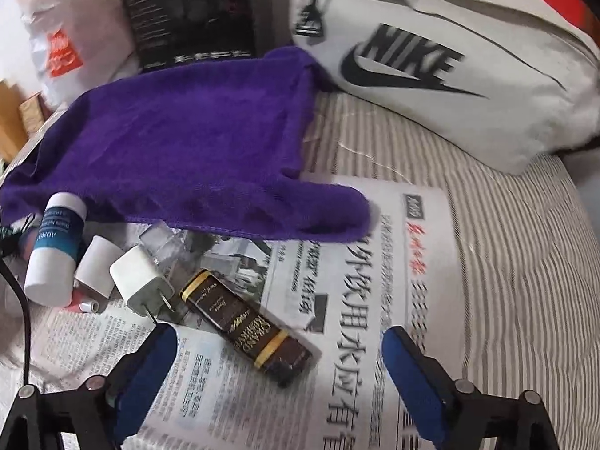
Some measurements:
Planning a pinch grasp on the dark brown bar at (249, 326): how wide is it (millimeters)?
22 mm.
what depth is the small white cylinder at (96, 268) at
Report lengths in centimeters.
14.1 cm.
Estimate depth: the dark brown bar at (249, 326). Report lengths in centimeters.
13.3 cm.
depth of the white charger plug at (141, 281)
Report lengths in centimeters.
13.3 cm.
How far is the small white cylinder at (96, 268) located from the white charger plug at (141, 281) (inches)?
1.5 in.
